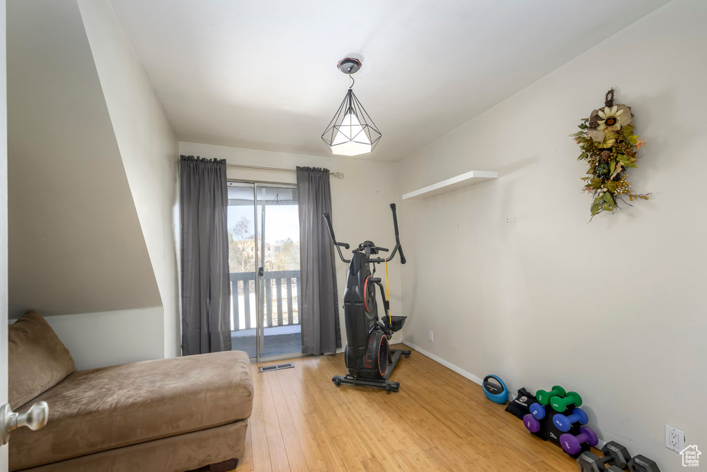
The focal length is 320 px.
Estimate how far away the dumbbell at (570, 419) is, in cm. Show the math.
Edge pixels: (554, 425), (587, 415)
Physical size ≈ 22.1 cm
Apparent size = √((587 − 554)² + (425 − 415)²) = 34 px
Distance = focal length × physical size ÷ apparent size = 320 × 22.1 ÷ 34 = 208.0 cm
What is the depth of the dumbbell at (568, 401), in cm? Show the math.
Edge pixels: (550, 406), (581, 397)
Physical size ≈ 20.9 cm
Apparent size = √((581 − 550)² + (406 − 397)²) = 32 px
Distance = focal length × physical size ÷ apparent size = 320 × 20.9 ÷ 32 = 209.0 cm
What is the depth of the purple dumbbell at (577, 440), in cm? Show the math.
Edge pixels: (562, 447), (595, 432)
Physical size ≈ 22.3 cm
Apparent size = √((595 − 562)² + (447 − 432)²) = 36 px
Distance = focal length × physical size ÷ apparent size = 320 × 22.3 ÷ 36 = 198.2 cm
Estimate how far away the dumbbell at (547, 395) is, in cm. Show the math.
Edge pixels: (536, 399), (566, 391)
Physical size ≈ 21.1 cm
Apparent size = √((566 − 536)² + (399 − 391)²) = 31 px
Distance = focal length × physical size ÷ apparent size = 320 × 21.1 ÷ 31 = 217.8 cm
